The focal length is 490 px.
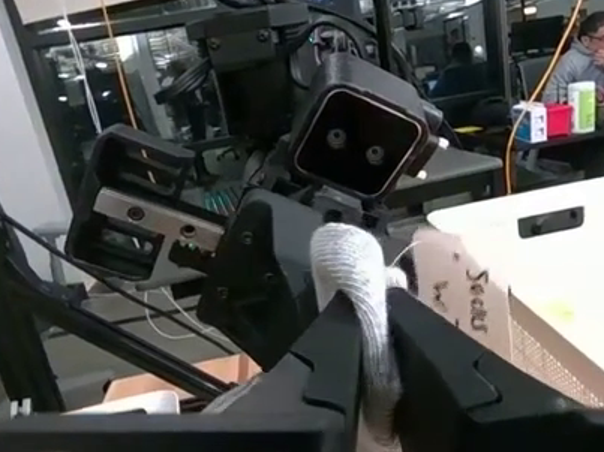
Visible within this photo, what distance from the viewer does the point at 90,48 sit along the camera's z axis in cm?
326.5

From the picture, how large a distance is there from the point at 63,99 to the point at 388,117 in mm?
3614

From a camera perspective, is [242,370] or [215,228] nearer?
[215,228]

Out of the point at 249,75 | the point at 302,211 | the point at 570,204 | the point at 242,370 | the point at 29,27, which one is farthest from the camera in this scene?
the point at 29,27

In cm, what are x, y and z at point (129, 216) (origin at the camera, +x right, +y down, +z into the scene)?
(-6.8, -0.4, 19.6)

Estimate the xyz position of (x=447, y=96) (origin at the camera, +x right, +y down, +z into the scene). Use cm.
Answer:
(106.3, -94.5, 346.5)

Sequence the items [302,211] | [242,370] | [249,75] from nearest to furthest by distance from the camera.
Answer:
1. [302,211]
2. [249,75]
3. [242,370]

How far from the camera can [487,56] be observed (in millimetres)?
3459

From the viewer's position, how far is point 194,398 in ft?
1.975

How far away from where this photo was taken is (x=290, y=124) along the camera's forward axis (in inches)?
10.36

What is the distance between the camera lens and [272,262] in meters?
0.182

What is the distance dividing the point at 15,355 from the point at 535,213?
0.568m

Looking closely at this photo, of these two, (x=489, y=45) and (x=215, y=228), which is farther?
(x=489, y=45)

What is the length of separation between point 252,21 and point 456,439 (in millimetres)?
230

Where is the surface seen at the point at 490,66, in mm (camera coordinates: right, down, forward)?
(1375, -1161, 3429)

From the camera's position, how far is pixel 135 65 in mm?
3320

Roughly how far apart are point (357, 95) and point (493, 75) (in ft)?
11.953

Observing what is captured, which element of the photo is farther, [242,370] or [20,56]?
[20,56]

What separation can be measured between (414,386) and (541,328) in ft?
0.805

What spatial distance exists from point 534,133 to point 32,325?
6.747 feet

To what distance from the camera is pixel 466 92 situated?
11.434 ft

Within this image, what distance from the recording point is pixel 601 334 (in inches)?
16.19

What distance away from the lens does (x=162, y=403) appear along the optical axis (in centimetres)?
53.1
